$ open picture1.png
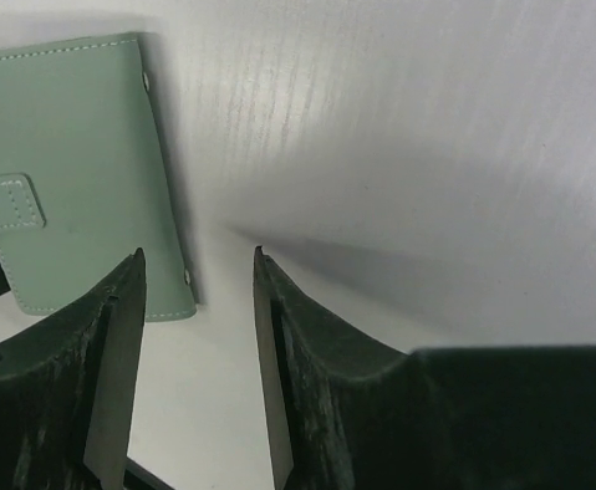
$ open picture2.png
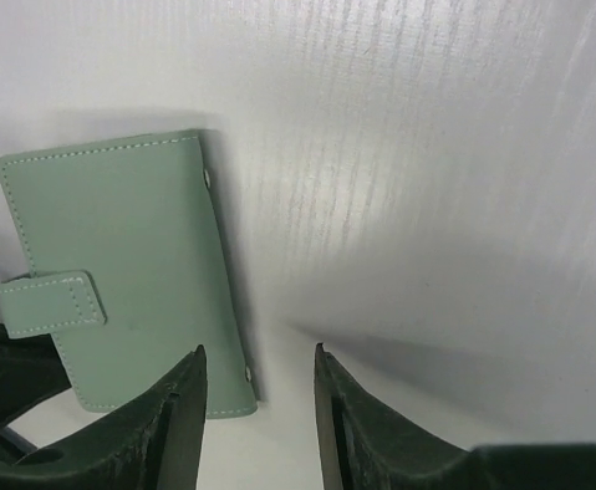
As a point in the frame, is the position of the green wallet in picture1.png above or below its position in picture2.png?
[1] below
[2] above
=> 2
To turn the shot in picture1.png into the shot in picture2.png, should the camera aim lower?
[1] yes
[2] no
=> 2
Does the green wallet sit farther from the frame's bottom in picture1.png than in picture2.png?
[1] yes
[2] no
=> 1
